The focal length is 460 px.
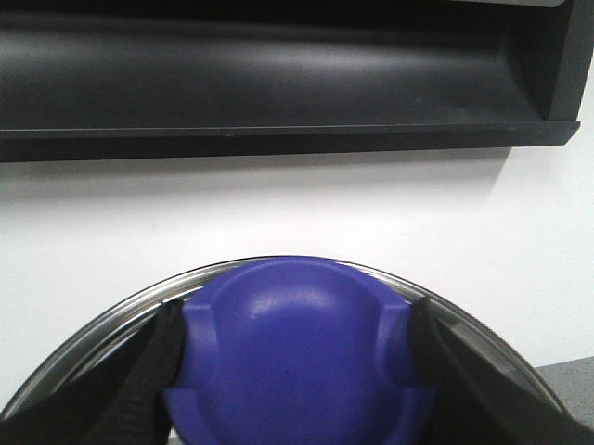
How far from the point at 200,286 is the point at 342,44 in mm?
286

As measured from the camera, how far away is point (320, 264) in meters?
0.120

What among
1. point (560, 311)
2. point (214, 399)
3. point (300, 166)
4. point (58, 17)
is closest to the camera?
point (214, 399)

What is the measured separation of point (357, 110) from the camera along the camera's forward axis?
0.381 metres

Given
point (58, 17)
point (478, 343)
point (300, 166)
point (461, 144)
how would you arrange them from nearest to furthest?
point (478, 343) → point (58, 17) → point (461, 144) → point (300, 166)

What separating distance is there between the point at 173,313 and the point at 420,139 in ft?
1.080

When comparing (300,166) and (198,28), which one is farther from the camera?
(300,166)

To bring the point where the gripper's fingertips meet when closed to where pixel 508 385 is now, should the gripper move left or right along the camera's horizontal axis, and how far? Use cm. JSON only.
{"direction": "right", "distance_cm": 3.6}

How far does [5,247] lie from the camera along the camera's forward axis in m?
0.381

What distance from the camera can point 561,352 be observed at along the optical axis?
593 millimetres

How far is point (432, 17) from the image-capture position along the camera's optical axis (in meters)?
0.412

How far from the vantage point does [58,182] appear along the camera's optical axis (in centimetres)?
38.0

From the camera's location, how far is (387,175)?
0.465 metres

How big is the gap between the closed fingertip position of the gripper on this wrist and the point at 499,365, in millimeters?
103

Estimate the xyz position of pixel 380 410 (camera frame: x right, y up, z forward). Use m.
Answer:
(0.018, -0.044, 0.099)

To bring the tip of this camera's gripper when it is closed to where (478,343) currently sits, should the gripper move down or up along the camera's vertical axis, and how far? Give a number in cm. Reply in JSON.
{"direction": "down", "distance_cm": 2.1}

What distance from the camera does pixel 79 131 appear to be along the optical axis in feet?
1.017

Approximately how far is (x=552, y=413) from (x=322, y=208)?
386 mm

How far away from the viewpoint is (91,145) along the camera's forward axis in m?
0.316

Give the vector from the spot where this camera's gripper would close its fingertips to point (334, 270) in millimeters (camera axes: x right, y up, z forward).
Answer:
(10, 16, 2)

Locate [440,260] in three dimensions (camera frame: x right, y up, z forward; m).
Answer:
(0.157, -0.063, 0.506)

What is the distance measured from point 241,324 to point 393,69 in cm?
34.3

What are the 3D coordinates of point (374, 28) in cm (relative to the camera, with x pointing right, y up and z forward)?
(6.7, 15.3, 39.9)

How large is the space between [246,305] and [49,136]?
25.5 cm

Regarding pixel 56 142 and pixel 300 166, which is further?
pixel 300 166

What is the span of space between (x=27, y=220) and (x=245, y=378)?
0.351 meters

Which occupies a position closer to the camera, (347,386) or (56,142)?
(347,386)
